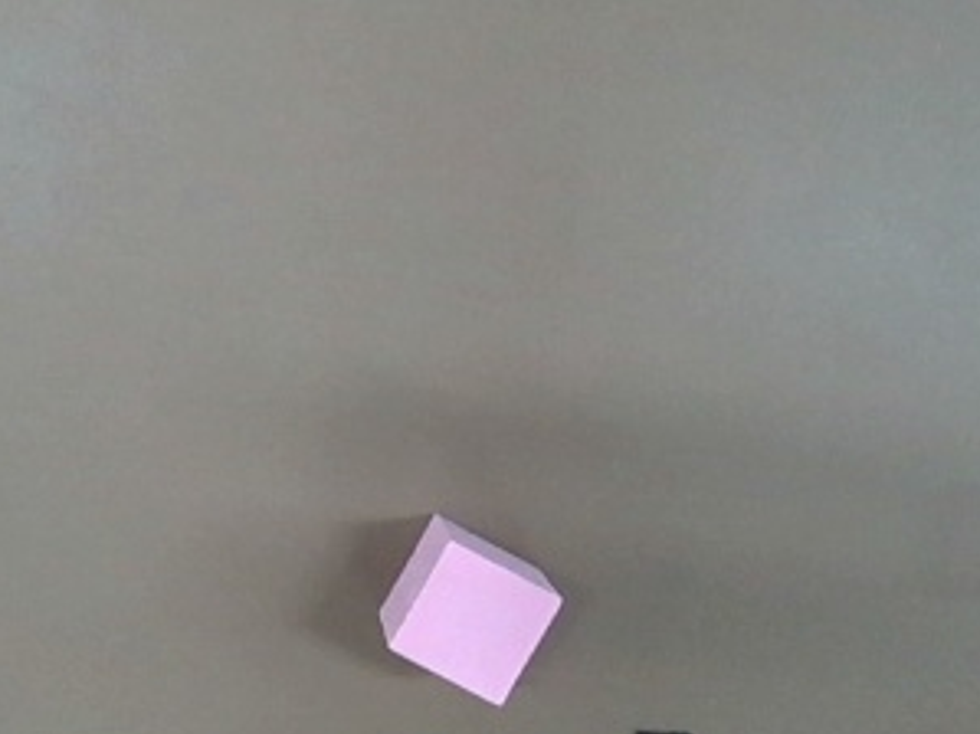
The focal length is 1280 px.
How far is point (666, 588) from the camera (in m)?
0.675
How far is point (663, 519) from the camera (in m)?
0.672
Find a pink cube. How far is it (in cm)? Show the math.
Pixel: (467, 614)
Opposite edges: (434, 673), (500, 552)
Apparent span = sqrt((500 - 434)^2 + (673 - 552)^2) = 138 px
Real span: about 6.6 cm
Distance = focal length * real span / apparent span = 1280 * 6.6 / 138 = 61.2 cm
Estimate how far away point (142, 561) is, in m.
0.651
